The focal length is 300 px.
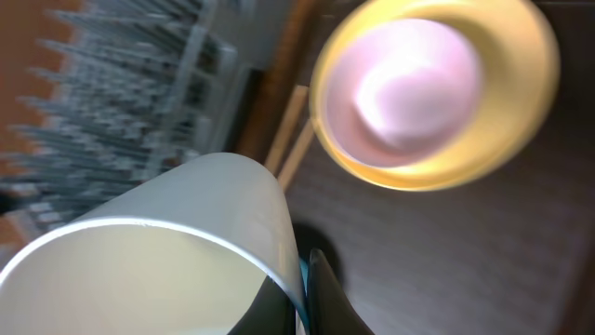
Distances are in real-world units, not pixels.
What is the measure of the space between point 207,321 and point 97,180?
45.2cm

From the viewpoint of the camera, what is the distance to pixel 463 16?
24.8cm

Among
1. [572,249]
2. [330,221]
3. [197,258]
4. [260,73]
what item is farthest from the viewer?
[260,73]

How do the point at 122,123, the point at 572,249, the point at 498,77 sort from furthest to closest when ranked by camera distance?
the point at 122,123
the point at 498,77
the point at 572,249

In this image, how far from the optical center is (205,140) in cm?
33.1

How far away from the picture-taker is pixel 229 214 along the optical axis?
81 mm

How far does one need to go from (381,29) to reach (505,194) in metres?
0.171

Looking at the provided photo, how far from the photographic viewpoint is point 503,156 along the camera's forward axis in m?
0.216

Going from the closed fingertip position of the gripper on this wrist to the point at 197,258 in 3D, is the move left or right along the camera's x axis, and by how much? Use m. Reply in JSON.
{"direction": "left", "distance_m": 0.043}

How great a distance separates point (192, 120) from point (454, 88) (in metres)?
0.248

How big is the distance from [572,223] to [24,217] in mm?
657

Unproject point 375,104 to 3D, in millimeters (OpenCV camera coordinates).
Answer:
(75, -57, 282)

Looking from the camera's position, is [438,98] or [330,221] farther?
[330,221]

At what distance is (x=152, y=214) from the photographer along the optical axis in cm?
7.1

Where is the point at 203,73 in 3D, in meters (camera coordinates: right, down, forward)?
(-0.094, -0.095, 0.309)

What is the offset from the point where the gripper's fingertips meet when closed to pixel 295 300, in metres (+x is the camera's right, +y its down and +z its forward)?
(0.000, -0.005, -0.028)

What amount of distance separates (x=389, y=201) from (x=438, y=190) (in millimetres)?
42

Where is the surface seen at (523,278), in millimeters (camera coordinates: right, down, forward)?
(164, 80, 213)

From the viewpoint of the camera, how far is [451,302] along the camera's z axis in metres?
0.234

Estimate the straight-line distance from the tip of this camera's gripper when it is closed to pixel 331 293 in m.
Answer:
0.028

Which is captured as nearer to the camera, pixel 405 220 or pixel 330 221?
pixel 405 220

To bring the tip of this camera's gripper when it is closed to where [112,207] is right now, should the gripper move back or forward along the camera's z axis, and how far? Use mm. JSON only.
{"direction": "back", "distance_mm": 20}

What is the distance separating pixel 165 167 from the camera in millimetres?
304

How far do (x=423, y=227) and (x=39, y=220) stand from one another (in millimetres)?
538

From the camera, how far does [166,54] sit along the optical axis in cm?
45.7

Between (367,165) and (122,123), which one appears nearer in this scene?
(367,165)

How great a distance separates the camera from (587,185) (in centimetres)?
20.3
